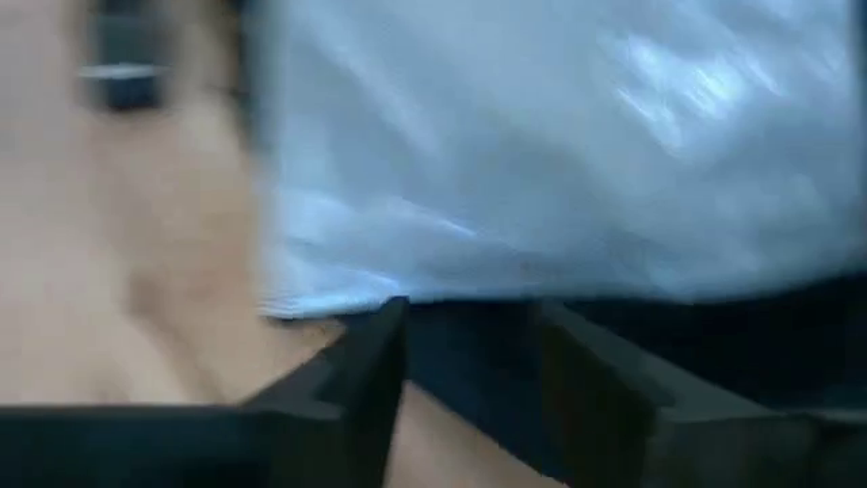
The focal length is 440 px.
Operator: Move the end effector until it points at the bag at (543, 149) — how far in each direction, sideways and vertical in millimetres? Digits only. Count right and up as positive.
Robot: [+27, +33]
